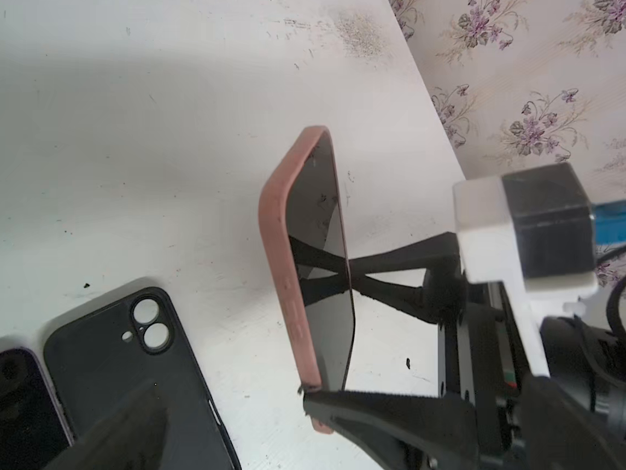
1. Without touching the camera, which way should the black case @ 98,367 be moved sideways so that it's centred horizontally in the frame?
right
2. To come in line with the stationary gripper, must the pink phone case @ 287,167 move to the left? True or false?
False.
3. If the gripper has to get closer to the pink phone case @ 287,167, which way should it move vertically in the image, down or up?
up
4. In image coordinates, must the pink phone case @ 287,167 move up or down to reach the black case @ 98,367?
down
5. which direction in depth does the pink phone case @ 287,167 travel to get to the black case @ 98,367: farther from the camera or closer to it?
farther
